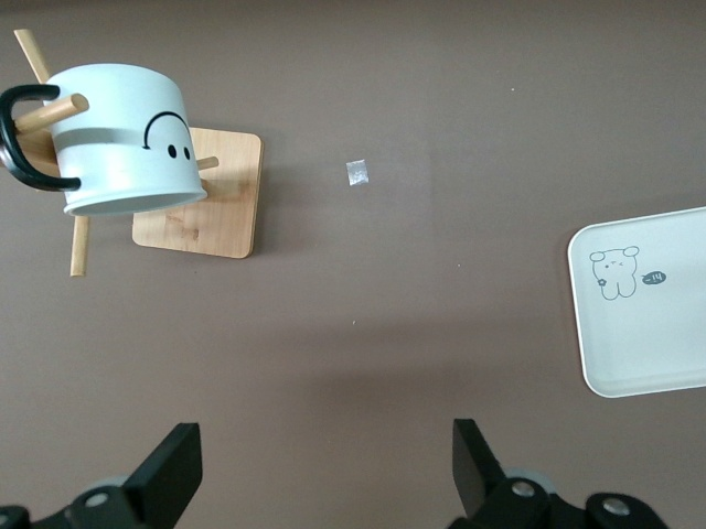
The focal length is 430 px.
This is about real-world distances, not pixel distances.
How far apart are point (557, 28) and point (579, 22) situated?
0.026 meters

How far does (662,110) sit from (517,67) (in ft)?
0.595

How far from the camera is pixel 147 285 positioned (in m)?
0.579

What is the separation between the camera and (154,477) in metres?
0.116

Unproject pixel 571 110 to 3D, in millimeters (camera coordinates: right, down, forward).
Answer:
(265, -195, 522)

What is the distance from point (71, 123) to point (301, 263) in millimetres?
325

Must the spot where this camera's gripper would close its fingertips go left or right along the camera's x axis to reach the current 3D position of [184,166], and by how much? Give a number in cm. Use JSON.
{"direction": "left", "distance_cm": 11.2}

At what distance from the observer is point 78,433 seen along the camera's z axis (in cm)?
59.9

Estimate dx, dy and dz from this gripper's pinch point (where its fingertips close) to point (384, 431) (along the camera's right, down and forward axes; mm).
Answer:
(47, 153, 400)

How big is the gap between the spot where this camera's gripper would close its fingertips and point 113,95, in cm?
24.9

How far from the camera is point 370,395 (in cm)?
56.3

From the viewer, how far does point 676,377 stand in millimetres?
528

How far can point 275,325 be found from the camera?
0.568 meters

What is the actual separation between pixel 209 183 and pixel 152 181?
28.6 cm

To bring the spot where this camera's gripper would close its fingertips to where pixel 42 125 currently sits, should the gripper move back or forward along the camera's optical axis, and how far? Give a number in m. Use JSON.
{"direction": "forward", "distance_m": 0.075}

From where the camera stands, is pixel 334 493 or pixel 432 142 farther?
pixel 334 493

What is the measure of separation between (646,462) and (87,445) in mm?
754

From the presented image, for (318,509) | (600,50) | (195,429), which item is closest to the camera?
(195,429)

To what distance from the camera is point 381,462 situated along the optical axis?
567 mm

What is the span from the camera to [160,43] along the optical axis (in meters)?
0.556

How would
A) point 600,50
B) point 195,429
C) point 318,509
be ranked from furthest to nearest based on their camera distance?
point 318,509
point 600,50
point 195,429

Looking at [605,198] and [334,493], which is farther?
[334,493]

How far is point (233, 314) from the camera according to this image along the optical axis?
572mm

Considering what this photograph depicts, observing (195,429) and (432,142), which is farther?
(432,142)

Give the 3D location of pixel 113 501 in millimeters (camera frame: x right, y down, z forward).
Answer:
(-59, 56, 102)

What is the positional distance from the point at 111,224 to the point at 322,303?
308mm

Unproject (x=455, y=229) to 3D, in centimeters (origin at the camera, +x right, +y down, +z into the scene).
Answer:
(12.5, -5.0, 54.2)
